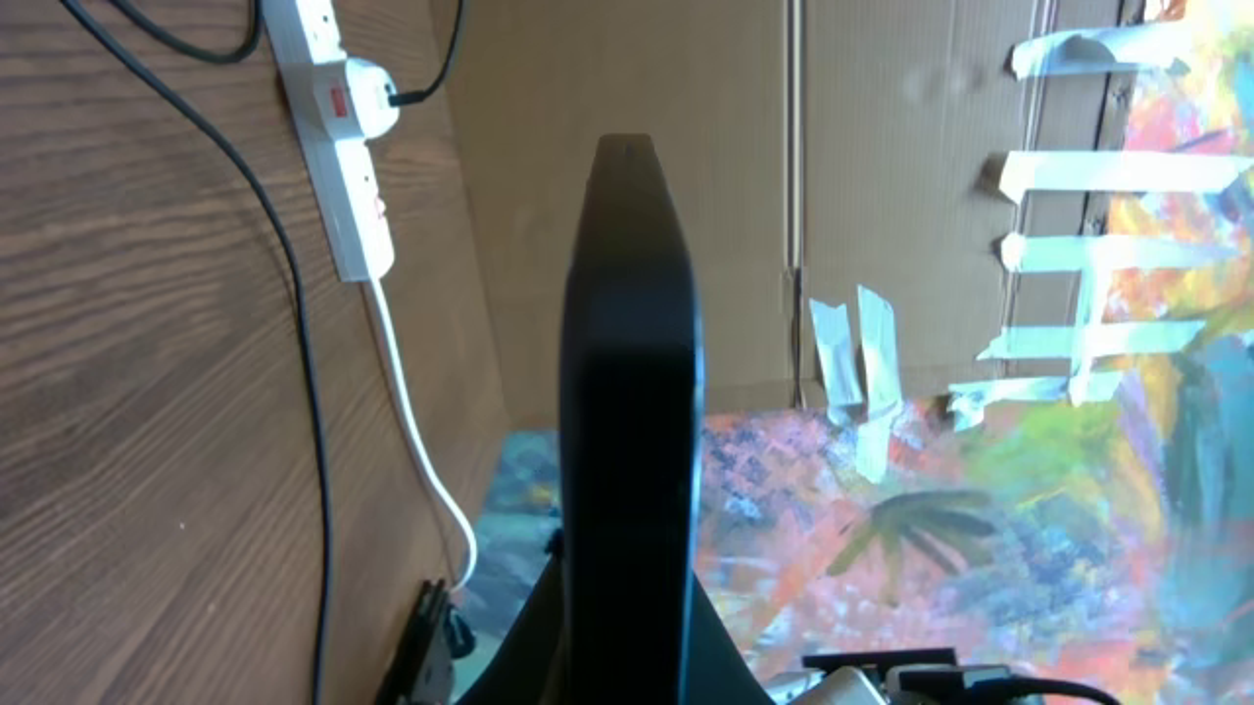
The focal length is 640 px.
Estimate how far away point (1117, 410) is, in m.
1.024
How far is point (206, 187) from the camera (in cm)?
33.5
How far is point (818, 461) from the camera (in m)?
1.040
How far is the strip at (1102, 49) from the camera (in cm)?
83.8
